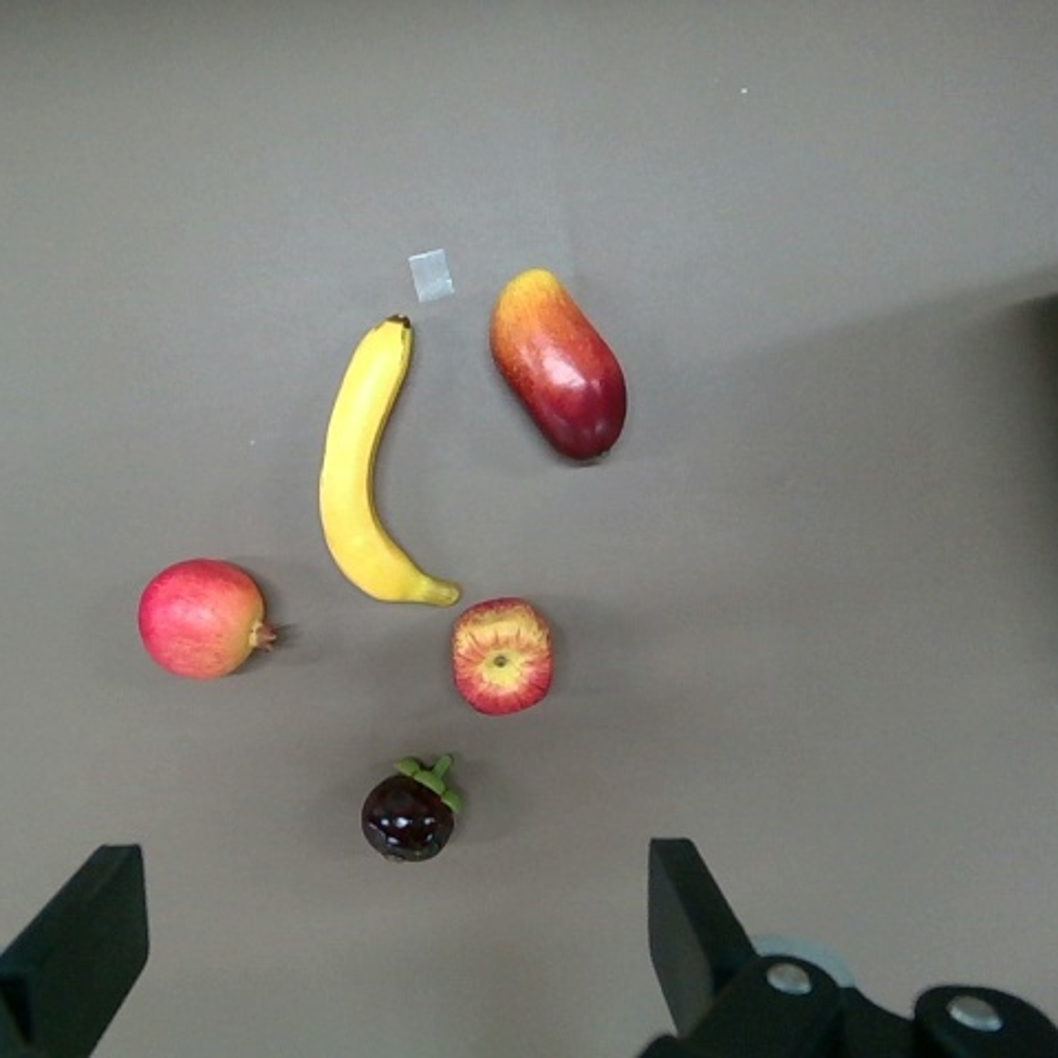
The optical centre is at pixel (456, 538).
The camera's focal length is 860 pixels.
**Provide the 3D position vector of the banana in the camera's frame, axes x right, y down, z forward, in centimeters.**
[-5.9, 0.7, 55.5]

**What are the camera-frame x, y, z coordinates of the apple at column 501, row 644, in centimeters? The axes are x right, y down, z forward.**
[2.8, 6.6, 53.3]

